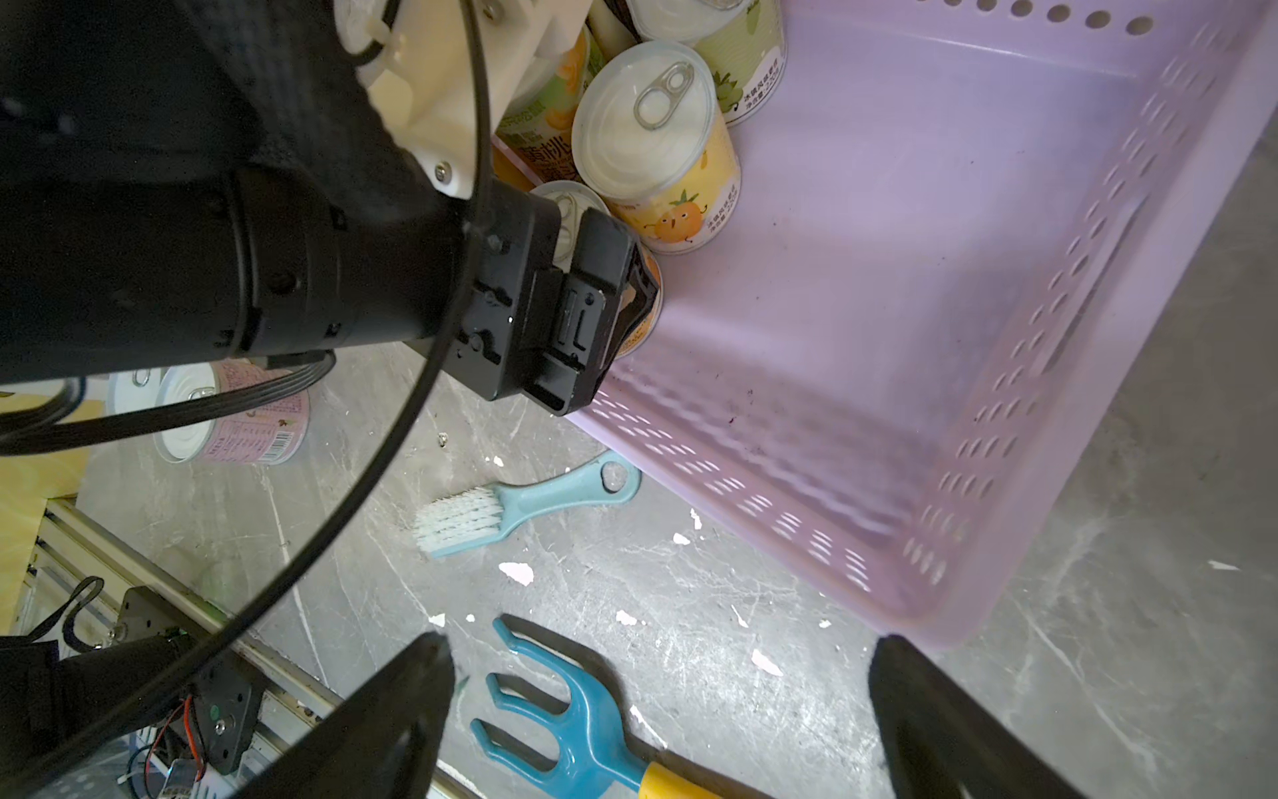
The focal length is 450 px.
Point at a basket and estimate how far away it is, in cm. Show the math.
Location: (992, 159)
Endpoints: (738, 128), (1137, 352)
Span in the image = √((1137 − 738)² + (352 − 128)²) = 458 px
Real span ≈ 21.2 cm
Depth = focal length × real span ÷ span in the image = 450 × 21.2 ÷ 458 = 20.8 cm
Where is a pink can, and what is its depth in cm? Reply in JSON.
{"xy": [255, 437], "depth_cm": 33.9}
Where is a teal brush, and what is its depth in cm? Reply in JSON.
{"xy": [468, 520], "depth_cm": 28.5}
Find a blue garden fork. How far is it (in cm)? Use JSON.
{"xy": [596, 761], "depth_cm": 23.9}
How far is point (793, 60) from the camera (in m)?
0.260
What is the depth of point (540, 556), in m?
0.281
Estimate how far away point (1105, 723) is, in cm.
18.3
